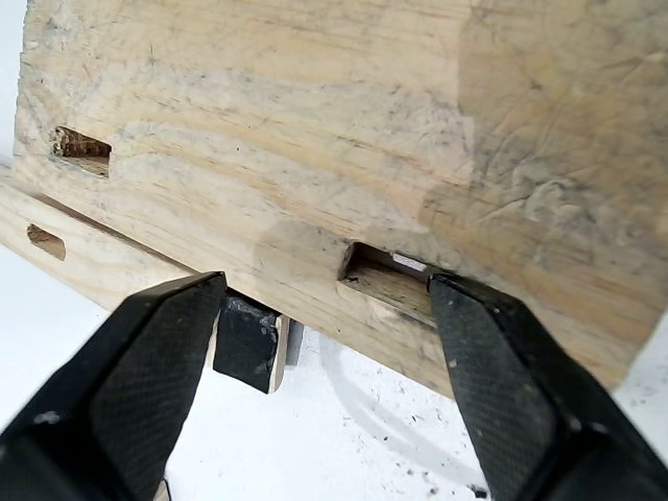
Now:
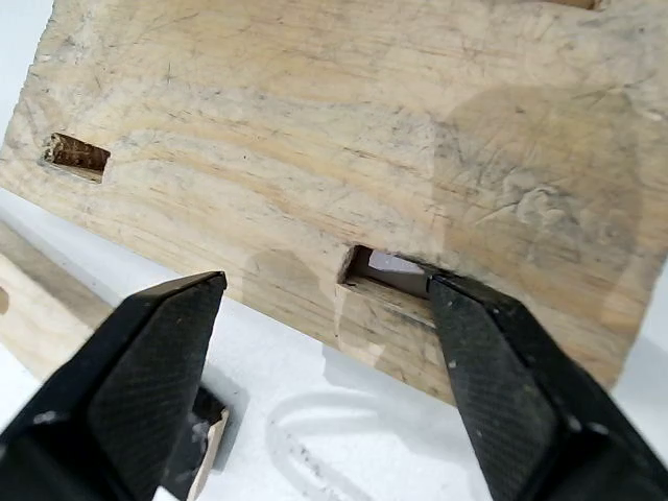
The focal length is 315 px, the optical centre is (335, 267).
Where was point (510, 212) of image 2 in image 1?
moved
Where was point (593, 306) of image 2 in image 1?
moved
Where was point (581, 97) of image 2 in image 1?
moved
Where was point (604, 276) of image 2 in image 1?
moved
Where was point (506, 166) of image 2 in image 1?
moved
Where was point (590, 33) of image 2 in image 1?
out of view
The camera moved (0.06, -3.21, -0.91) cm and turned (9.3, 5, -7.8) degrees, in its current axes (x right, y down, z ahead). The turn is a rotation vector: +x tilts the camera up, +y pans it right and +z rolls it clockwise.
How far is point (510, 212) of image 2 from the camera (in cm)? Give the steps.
In image 1: it moved, so can't triangulate
Depth by eye ≈ 8.7 cm
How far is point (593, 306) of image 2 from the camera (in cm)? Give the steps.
In image 1: it moved, so can't triangulate
Depth by eye ≈ 8.2 cm
